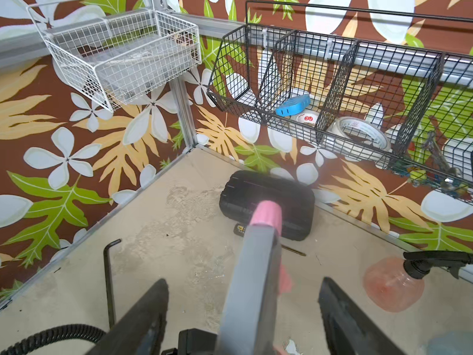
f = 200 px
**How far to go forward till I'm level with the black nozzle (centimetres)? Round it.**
about 17 centimeters

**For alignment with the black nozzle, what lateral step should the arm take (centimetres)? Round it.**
31 centimeters to the right

